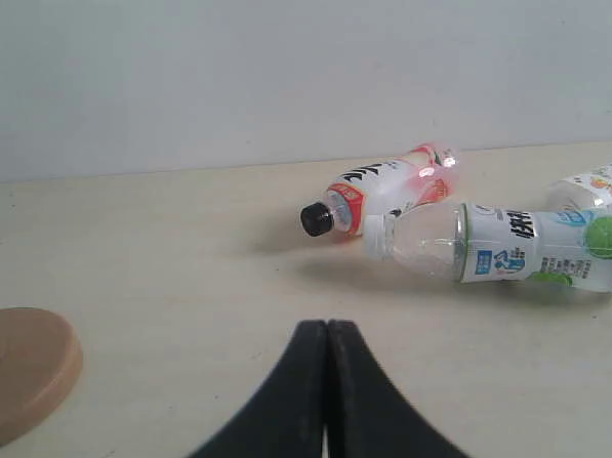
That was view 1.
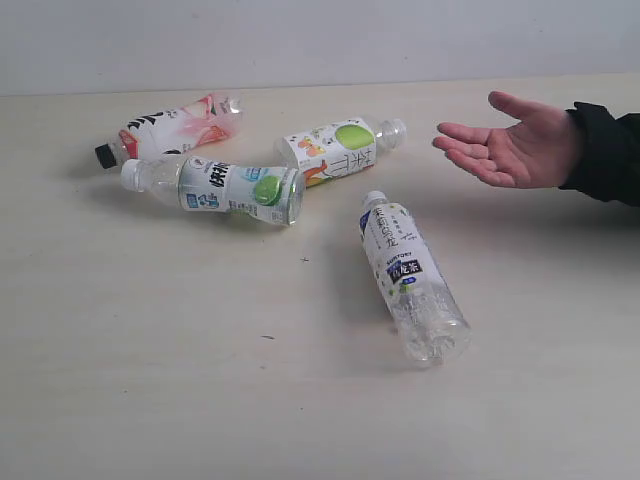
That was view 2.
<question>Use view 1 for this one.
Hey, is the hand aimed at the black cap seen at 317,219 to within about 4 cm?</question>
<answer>no</answer>
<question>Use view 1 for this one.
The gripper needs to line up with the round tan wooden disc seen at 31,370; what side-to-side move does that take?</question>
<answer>20.4 cm left</answer>
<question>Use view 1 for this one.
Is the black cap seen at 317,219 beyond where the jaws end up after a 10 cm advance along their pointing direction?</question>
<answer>yes</answer>
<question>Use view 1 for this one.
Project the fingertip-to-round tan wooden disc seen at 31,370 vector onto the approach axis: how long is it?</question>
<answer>~19.1 cm</answer>
